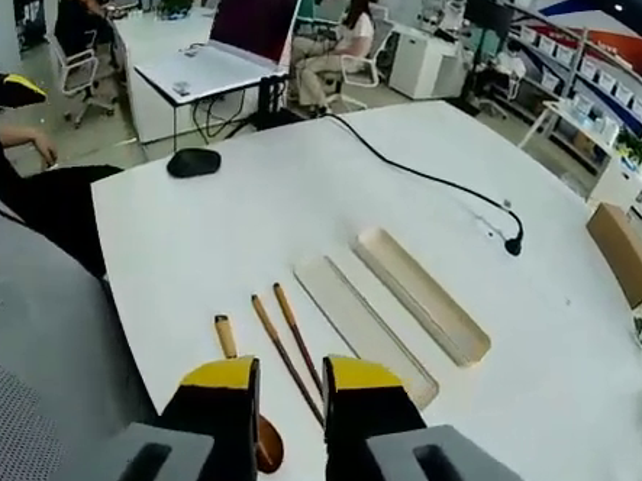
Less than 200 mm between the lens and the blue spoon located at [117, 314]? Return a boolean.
I can't see the blue spoon here.
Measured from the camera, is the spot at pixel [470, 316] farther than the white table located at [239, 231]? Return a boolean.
false
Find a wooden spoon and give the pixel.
[265, 439]
